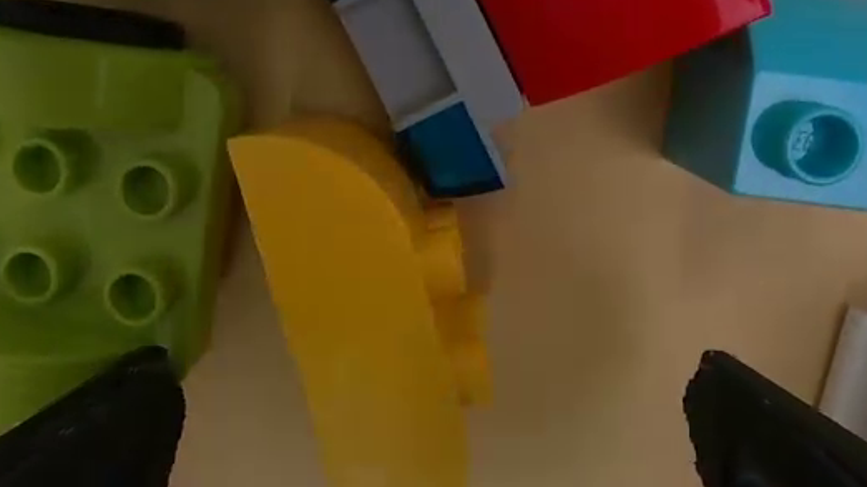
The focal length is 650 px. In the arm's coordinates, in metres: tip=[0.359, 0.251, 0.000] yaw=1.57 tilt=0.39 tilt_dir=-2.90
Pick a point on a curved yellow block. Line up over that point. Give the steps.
Curved yellow block: at (356, 318)
Going straight down, the gripper lands at: (431, 386)
Error right in the image ≈ -0.009 m
Error up in the image ≈ 0.014 m
Image right, in the arm's axes = (cos(yaw), sin(yaw)) = (cos(1.57), sin(1.57)) = (0.001, 1.000)
Image up, in the arm's axes = (-sin(yaw), cos(yaw)) = (-1.000, 0.001)
Move = error right * image right + error up * image up = -0.009 * (0.001, 1.000) + 0.014 * (-1.000, 0.001) = (-0.014, -0.009) m
Target = tip + move = (0.359, 0.251) + (-0.014, -0.009) = (0.345, 0.242) m
Length of the move = sqrt((-0.014)^2 + (-0.009)^2) = 0.017 m
Already lined up (within 0.02 m)? 0.017 < 0.02, so yes
